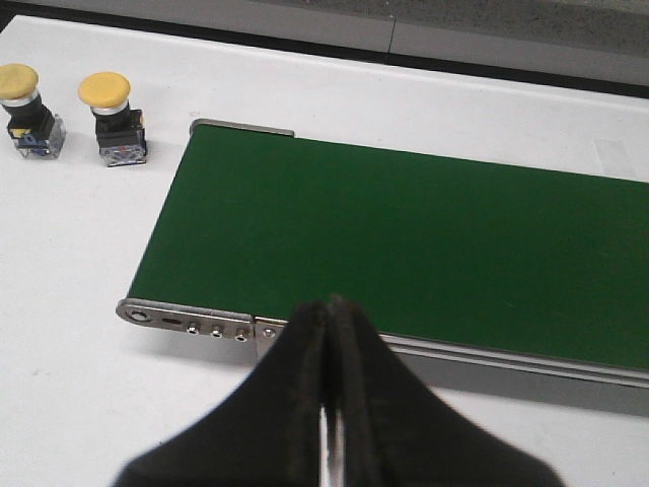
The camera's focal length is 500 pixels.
**Question:** Can you tell me whether the spot at pixel (460, 260) or the spot at pixel (46, 54) is closer to the camera?
**Answer:** The spot at pixel (460, 260)

**Question:** What's the z-distance of the spot at pixel (168, 326) from the camera?
**Answer:** 11.8 inches

**Question:** How far does the camera sit from the spot at pixel (496, 40)?
**Answer:** 20.2 inches

**Question:** How far into the scene is the spot at pixel (456, 96), counting from the camera?
**Answer:** 20.8 inches

**Question:** Tell me how far into the scene the spot at pixel (429, 335) sits, measured from the camera.
**Answer:** 11.5 inches

**Question:** depth of the spot at pixel (516, 298)
**Answer:** 12.2 inches

**Question:** What's the as-the-crow-flies distance from the spot at pixel (46, 54) to the spot at pixel (496, 40)?
**Answer:** 18.3 inches

**Question:** If I drew a straight line from the spot at pixel (516, 298) to the spot at pixel (456, 96), how long would it be?
**Answer:** 11.1 inches

